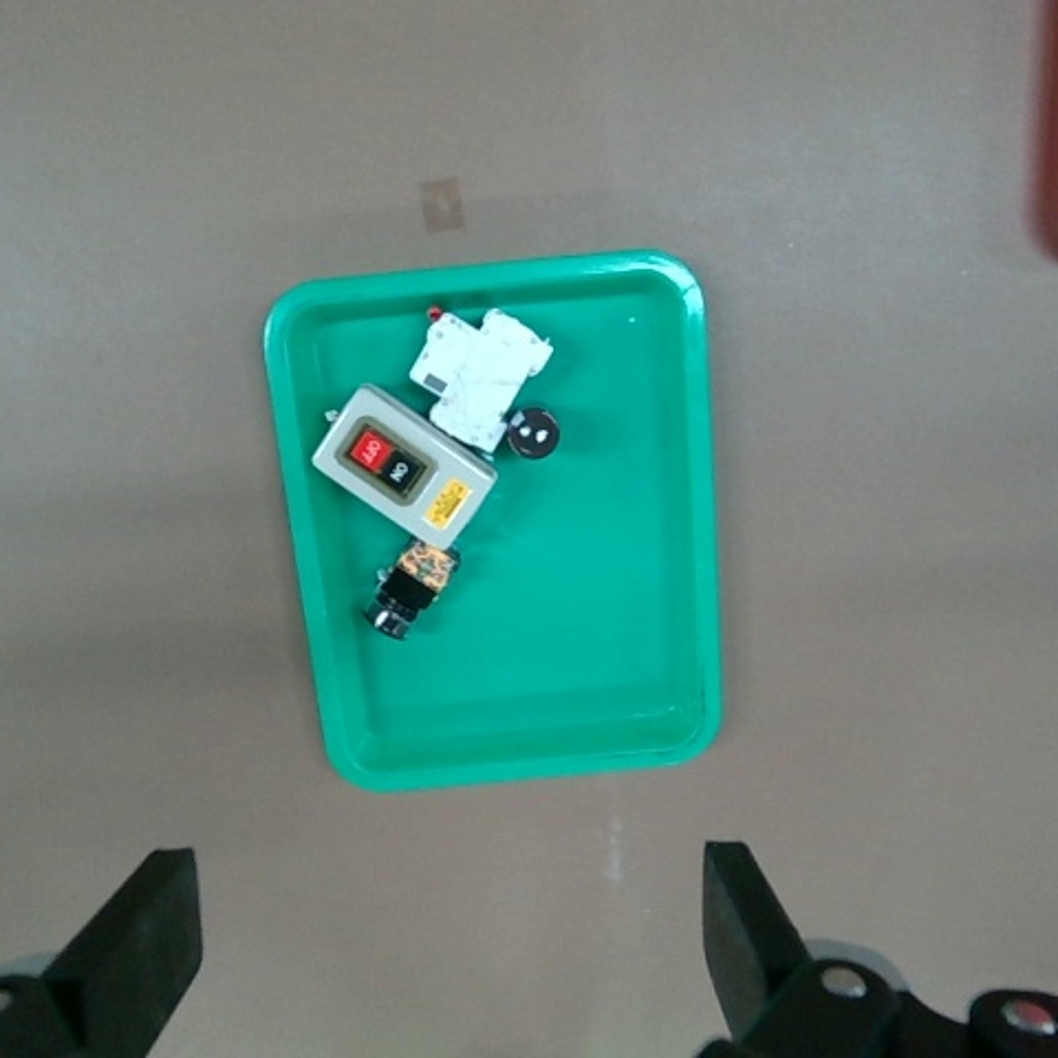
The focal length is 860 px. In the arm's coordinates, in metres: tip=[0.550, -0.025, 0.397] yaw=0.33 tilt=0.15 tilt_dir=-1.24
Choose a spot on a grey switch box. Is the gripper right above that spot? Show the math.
Grey switch box: at (404, 461)
Where the gripper would land: (493, 485)
Error right in the picture ≈ -0.050 m
Error up in the picture ≈ 0.024 m
Picture right, in the arm's axes = (cos(yaw), sin(yaw)) = (cos(0.33), sin(0.33)) = (0.946, 0.324)
Picture up, in the arm's axes = (-sin(yaw), cos(yaw)) = (-0.324, 0.946)
Move = error right × picture right + error up × picture up = -0.050 × (0.946, 0.324) + 0.024 × (-0.324, 0.946) = (-0.055, 0.007) m
Goal = tip + move = (0.550, -0.025) + (-0.055, 0.007) = (0.495, -0.018) m
Length of the move = √((-0.055)² + 0.007²) = 0.055 m
Lined up (within 0.02 m)? 0.055 ≥ 0.02, so no
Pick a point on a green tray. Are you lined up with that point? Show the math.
Green tray: at (638, 620)
Where the gripper would land: (493, 485)
Error right in the picture ≈ 0.097 m
Error up in the picture ≈ -0.094 m
Picture right, in the arm's axes = (cos(yaw), sin(yaw)) = (cos(0.33), sin(0.33)) = (0.946, 0.324)
Picture up, in the arm's axes = (-sin(yaw), cos(yaw)) = (-0.324, 0.946)
Move = error right × picture right + error up × picture up = 0.097 × (0.946, 0.324) + (-0.094) × (-0.324, 0.946) = (0.122, -0.057) m
Goal = tip + move = (0.550, -0.025) + (0.122, -0.057) = (0.672, -0.082) m
Length of the move = √(0.122² + (-0.057)²) = 0.135 m
Lined up (within 0.02 m)? 0.135 ≥ 0.02, so no
